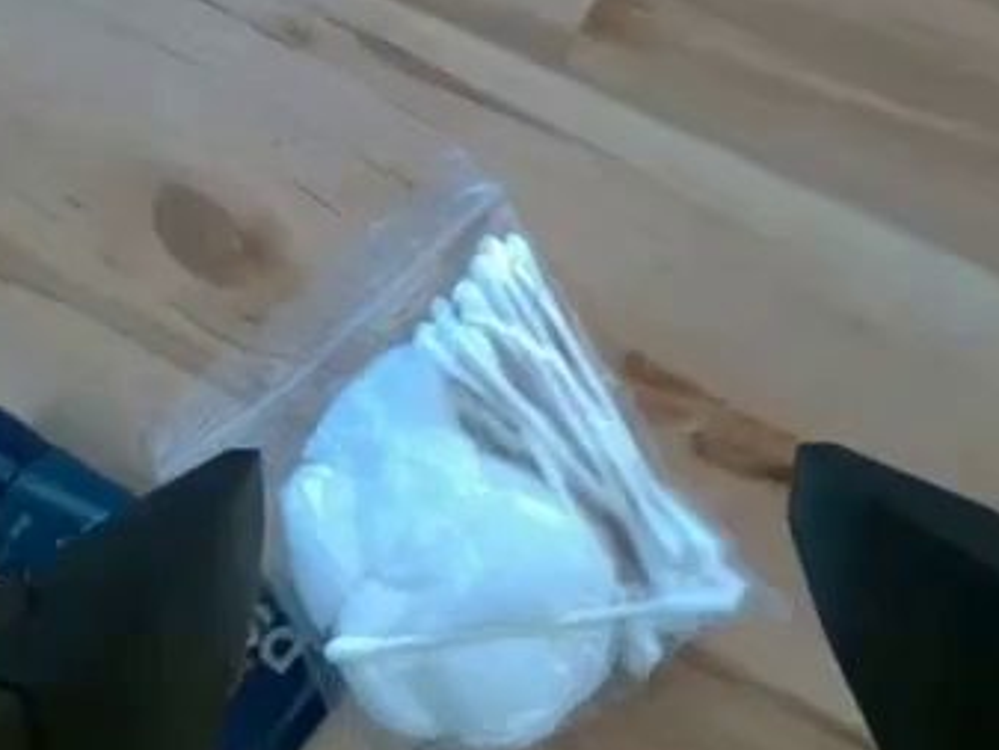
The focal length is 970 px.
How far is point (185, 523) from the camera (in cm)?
8.4
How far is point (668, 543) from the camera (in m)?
0.175
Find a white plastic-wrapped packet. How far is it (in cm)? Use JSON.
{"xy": [499, 567], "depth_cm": 17.5}
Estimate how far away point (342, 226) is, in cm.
21.3
